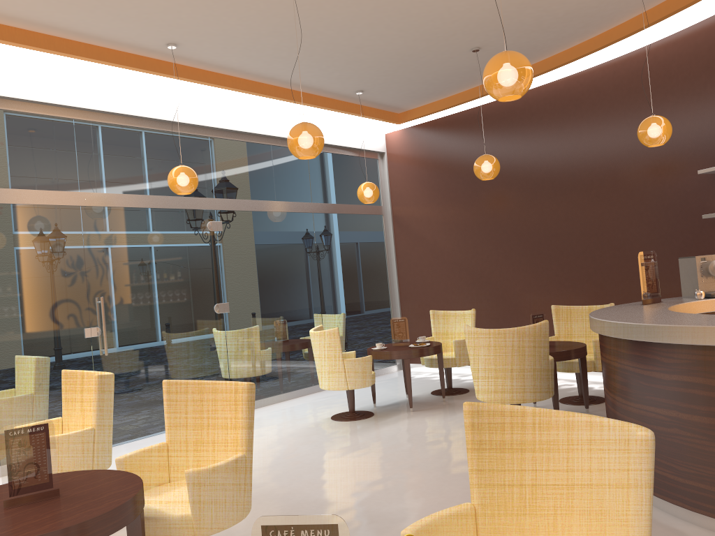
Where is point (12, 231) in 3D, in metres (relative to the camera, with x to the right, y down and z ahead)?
(-3.26, -0.35, 5.84)

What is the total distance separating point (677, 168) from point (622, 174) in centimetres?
67

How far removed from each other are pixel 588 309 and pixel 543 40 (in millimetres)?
3064

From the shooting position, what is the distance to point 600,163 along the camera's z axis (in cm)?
745

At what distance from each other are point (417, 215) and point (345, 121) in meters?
1.80

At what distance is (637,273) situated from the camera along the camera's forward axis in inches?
281

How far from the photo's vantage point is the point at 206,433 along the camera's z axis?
11.5 feet

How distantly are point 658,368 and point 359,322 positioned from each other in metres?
6.06

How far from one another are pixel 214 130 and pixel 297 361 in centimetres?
318

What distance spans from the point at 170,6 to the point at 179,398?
3589 millimetres

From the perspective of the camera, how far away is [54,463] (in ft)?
8.69

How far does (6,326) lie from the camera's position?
5.74m

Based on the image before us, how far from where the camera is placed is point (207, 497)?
9.50 feet

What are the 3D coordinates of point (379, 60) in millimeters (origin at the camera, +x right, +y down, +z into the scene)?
(254, -2400, 7155)

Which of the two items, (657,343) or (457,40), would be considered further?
(457,40)

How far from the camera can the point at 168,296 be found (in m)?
6.99

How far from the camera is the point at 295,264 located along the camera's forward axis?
8434 mm

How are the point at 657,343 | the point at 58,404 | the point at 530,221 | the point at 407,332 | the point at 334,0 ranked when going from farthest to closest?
1. the point at 530,221
2. the point at 407,332
3. the point at 58,404
4. the point at 334,0
5. the point at 657,343

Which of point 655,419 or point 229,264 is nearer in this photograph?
point 655,419

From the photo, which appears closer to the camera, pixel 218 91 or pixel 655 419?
pixel 655 419

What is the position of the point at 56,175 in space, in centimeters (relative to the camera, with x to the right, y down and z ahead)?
(-300, -92, 619)

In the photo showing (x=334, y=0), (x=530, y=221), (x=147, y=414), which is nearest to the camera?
(x=334, y=0)

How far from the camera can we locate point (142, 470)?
333 cm
